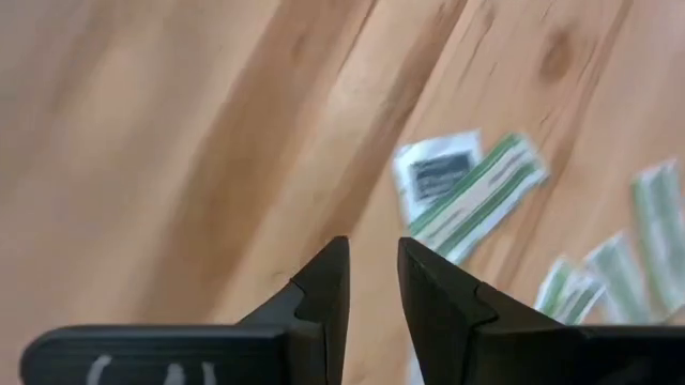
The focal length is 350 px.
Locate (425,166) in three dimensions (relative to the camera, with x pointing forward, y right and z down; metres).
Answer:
(0.192, 0.044, -0.016)

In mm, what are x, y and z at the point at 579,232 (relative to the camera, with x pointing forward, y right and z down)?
(211, 144, 23)

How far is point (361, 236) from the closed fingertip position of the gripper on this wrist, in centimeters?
7.7

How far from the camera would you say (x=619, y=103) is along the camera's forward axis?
0.708 ft

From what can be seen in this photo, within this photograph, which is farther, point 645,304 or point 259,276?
point 645,304

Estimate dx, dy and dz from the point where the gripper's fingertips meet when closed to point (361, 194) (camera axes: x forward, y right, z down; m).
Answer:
(0.076, -0.001, -0.020)

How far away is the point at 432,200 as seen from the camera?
7.58 inches

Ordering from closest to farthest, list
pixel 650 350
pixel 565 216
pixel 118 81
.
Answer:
pixel 650 350 → pixel 118 81 → pixel 565 216

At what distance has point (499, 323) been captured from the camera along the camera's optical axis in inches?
2.27

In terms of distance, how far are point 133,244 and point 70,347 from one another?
0.151 meters

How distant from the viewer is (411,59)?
0.190 m

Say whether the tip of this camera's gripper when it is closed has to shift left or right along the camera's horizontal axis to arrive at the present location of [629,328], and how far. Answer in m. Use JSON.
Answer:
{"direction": "right", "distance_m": 0.020}

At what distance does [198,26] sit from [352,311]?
0.165 m

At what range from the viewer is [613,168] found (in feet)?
0.707

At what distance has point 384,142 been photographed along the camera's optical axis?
0.615 feet

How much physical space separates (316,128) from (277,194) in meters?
0.039

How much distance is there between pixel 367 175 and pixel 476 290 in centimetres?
12.0

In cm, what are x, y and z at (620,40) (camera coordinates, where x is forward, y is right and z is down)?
(21.5, 17.3, -9.7)

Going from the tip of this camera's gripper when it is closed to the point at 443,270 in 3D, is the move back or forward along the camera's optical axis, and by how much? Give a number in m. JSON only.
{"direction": "back", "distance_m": 0.030}

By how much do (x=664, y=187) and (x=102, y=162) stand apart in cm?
32.8

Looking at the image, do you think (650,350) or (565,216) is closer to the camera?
(650,350)

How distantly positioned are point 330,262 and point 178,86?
0.133 metres

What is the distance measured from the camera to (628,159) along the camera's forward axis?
217 mm

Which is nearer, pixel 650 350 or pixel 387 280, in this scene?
pixel 650 350

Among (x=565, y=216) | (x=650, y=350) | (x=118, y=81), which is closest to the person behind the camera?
(x=650, y=350)

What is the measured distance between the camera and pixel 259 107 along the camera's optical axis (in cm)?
17.5

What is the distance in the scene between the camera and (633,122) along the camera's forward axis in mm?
218
